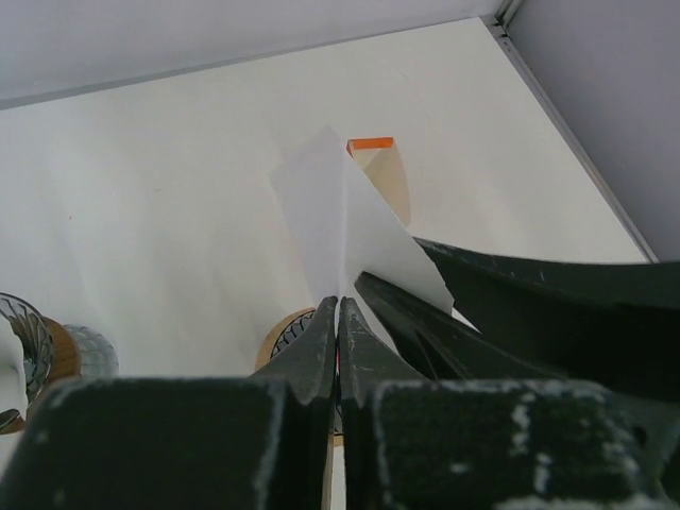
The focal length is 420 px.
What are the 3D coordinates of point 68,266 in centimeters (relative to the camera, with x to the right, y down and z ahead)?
(-32.4, 1.0, 48.4)

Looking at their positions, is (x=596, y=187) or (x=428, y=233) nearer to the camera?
(x=428, y=233)

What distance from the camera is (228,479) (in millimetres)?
30

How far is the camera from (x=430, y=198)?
2.027ft

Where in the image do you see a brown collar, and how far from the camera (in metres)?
(23,340), 0.303 metres

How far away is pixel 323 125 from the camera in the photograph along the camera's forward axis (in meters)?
0.626

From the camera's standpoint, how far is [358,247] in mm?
169

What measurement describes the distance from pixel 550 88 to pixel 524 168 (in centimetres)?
24.7

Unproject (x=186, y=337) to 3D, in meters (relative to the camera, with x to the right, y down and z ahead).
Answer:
(-0.183, 0.092, 0.482)

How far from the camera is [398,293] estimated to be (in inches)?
6.33

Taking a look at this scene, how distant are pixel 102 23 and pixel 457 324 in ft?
1.943

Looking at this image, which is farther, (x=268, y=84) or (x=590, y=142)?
(x=590, y=142)

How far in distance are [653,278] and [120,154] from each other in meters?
0.593

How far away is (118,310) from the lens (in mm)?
478

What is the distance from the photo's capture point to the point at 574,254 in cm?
63.3

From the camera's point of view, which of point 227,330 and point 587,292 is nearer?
point 587,292

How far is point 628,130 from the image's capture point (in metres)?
0.695

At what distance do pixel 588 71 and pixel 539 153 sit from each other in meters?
0.189
